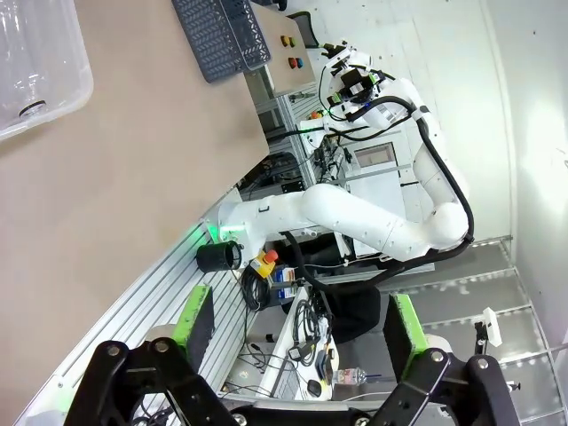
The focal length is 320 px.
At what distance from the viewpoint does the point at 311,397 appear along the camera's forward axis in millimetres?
1140

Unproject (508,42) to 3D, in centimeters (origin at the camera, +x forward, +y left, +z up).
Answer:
(259.1, -251.9, 197.6)

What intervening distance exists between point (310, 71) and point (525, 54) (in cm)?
233.8

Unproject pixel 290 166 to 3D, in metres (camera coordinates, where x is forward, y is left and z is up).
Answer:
(2.281, -0.047, 0.367)

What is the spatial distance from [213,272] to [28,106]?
0.70 m

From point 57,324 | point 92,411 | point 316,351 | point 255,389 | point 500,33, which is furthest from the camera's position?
point 500,33

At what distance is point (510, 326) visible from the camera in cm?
294.7

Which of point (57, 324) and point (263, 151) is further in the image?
point (263, 151)

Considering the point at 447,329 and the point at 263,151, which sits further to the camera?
the point at 447,329

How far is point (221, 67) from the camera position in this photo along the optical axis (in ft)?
2.44

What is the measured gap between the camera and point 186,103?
70.1 centimetres

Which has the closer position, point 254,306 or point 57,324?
point 57,324

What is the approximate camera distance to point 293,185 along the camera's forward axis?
2.09 meters

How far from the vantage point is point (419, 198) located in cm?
353.3

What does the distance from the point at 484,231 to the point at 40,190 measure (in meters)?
4.75

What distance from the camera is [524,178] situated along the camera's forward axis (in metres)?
3.10

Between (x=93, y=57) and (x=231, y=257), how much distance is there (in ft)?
1.99

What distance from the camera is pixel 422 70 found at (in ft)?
10.42

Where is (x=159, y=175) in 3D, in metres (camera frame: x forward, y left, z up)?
(0.591, 0.243, 0.083)

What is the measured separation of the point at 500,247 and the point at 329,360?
3.91 metres

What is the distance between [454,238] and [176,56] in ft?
2.79

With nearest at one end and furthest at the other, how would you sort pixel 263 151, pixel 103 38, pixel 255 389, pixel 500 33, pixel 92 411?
1. pixel 92 411
2. pixel 103 38
3. pixel 255 389
4. pixel 263 151
5. pixel 500 33

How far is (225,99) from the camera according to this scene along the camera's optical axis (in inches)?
34.16
